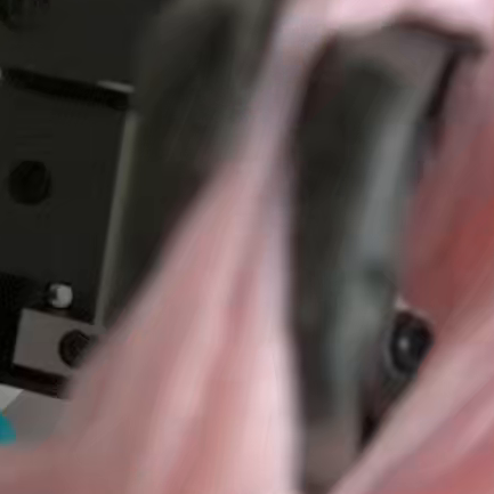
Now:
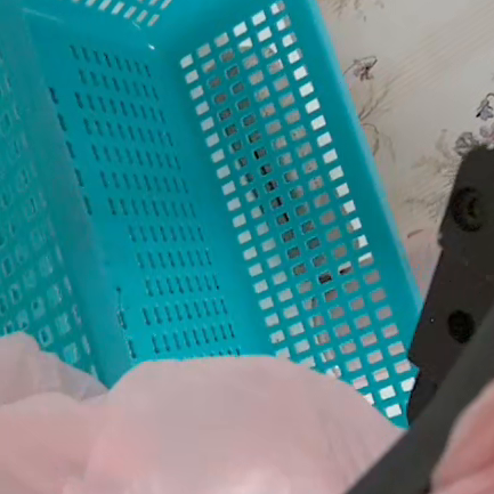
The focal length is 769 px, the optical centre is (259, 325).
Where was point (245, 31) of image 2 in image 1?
out of view
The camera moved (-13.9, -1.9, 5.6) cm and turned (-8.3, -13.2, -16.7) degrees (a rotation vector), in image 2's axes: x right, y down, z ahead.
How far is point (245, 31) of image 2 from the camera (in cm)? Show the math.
Match in image 1: out of view, so can't triangulate
Depth by eye ≈ 49.5 cm
